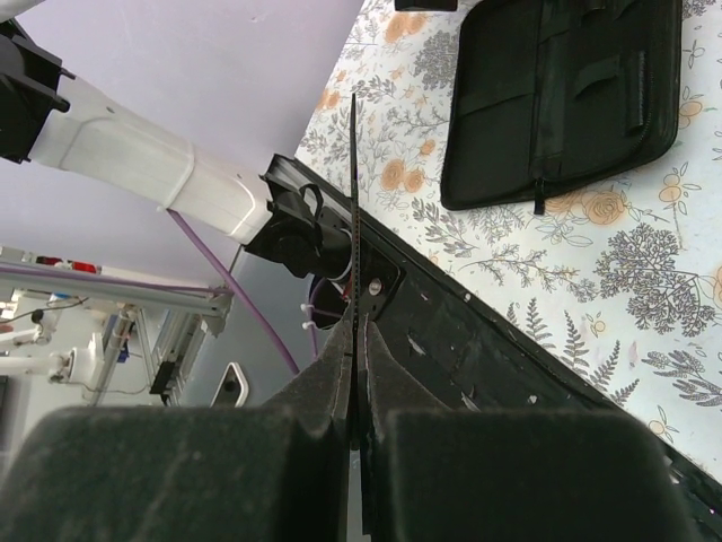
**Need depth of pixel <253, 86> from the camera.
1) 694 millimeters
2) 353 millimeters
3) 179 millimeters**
1) 694 millimeters

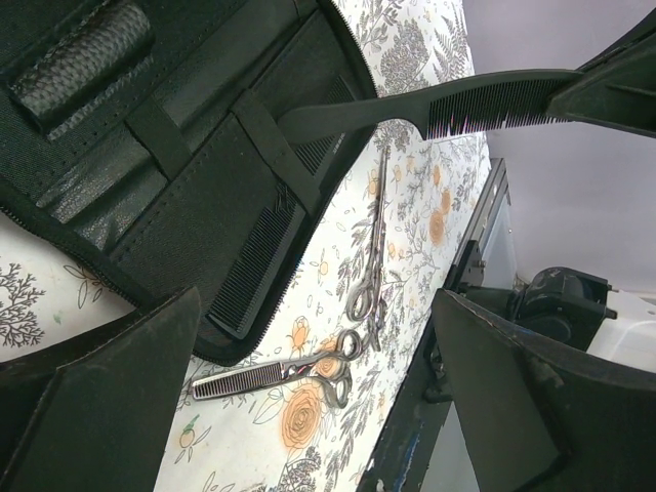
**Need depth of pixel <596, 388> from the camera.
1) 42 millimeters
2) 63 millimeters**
2) 63 millimeters

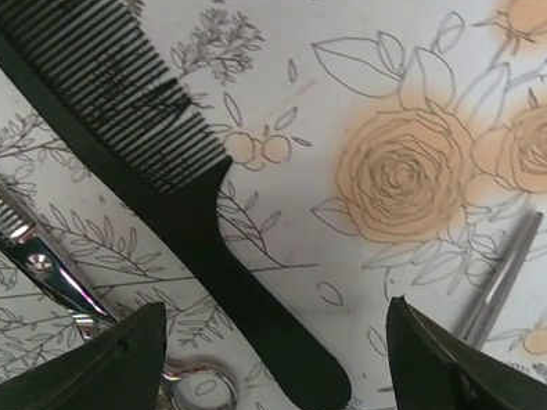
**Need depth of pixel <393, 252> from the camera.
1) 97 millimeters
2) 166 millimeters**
2) 166 millimeters

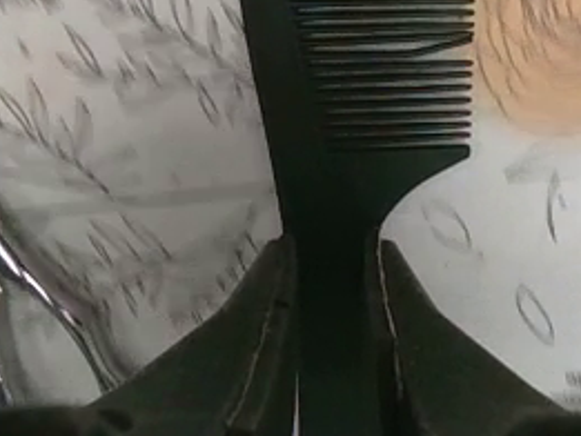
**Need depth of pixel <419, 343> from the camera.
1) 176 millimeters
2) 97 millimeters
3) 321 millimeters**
2) 97 millimeters

